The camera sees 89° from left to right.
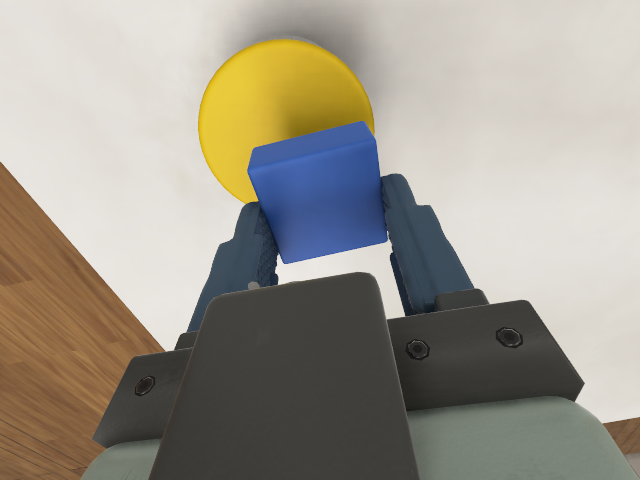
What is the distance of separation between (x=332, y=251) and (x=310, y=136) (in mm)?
56

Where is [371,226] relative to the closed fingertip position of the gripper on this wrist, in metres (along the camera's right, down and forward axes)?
(0.022, 0.007, -0.003)

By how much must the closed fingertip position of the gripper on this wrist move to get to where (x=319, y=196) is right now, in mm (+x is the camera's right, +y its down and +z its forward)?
(-3, -6, -14)

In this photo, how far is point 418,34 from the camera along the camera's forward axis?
0.768 ft

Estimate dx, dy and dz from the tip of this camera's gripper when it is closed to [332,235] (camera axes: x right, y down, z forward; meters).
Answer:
(0.003, 0.011, -0.001)

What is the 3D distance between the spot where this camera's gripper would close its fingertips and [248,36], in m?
0.156

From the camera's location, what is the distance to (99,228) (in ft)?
1.015

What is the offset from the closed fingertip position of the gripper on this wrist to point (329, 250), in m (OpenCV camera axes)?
(0.002, 0.019, 0.004)

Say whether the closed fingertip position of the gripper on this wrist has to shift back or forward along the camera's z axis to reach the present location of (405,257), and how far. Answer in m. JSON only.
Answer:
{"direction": "back", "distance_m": 0.055}

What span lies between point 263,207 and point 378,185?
0.052 meters

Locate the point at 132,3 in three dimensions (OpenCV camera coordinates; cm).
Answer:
(-12.2, -15.4, 21.1)

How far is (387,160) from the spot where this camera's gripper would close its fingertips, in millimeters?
156

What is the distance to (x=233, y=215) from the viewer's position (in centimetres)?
31.2

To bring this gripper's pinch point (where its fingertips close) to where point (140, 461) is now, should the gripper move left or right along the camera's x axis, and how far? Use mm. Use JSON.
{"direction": "left", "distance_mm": 36}

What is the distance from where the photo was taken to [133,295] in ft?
1.195

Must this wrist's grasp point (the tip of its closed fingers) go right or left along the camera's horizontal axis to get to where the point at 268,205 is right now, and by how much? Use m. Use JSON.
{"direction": "left", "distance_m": 0.026}

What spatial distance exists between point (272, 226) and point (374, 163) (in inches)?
2.13

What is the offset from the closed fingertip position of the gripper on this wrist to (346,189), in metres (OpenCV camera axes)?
(0.009, -0.009, -0.015)

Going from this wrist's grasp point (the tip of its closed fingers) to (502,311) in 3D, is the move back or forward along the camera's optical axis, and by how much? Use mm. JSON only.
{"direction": "back", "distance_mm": 89}

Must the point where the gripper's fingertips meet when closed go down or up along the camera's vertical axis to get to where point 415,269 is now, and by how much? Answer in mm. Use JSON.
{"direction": "down", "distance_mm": 22}
